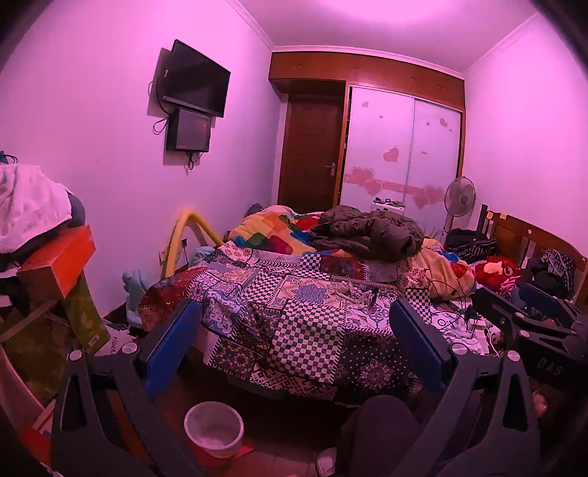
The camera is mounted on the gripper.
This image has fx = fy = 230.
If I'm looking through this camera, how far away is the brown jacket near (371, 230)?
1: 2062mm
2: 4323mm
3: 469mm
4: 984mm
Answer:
4
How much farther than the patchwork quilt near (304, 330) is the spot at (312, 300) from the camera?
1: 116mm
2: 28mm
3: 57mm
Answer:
1
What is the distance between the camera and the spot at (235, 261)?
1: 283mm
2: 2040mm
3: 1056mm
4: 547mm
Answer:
3
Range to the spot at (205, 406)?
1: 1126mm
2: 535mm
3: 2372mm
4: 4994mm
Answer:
2
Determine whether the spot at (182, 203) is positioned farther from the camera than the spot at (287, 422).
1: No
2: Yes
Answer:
2
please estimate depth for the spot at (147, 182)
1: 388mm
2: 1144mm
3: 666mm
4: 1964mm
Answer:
2
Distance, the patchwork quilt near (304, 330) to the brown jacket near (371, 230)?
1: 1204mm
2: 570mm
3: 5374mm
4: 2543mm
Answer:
2
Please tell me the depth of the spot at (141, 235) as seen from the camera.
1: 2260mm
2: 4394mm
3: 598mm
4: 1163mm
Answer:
4
